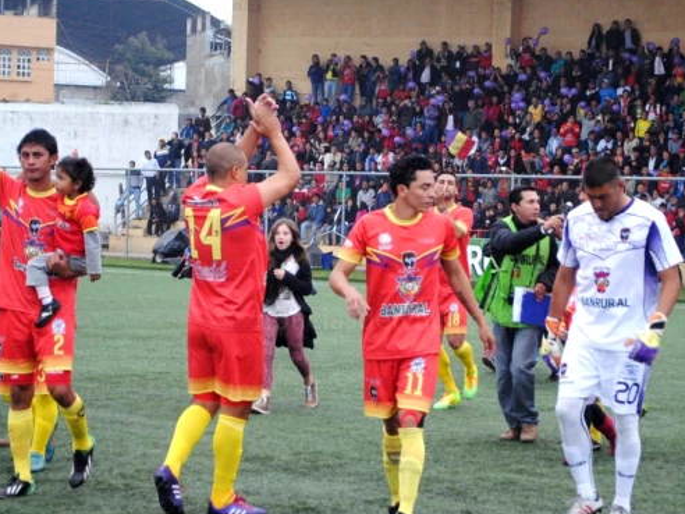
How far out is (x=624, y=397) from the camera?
6.68m

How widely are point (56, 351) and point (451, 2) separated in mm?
30548

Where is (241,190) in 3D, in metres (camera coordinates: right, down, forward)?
(-0.56, -0.37, 6.83)

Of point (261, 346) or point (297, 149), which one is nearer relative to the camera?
point (261, 346)

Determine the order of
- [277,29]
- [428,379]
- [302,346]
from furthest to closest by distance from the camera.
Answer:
[277,29] > [302,346] > [428,379]

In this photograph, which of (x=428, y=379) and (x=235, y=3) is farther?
(x=235, y=3)

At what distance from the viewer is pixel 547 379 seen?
12.6 meters

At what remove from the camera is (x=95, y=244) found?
7437 mm

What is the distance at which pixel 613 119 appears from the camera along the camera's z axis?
28.7 m

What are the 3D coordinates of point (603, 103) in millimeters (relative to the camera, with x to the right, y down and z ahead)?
(6344, -3723, 29797)

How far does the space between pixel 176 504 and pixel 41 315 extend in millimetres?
1493

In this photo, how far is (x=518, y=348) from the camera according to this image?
9156mm

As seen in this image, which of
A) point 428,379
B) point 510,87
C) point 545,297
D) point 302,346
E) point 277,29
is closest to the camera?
point 428,379

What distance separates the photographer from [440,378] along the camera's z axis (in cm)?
1150

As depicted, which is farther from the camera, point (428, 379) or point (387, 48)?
point (387, 48)

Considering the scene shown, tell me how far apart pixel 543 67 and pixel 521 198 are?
24.1 m

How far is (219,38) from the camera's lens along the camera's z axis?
193 ft

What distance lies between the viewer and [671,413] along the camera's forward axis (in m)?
10.6

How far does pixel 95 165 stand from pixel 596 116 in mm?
20213

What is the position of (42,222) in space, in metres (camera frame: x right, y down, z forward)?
(-1.79, -0.21, 7.45)

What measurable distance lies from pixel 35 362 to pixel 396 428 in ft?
7.37

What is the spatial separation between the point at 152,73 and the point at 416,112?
41.2 metres

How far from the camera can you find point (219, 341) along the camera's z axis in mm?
6767
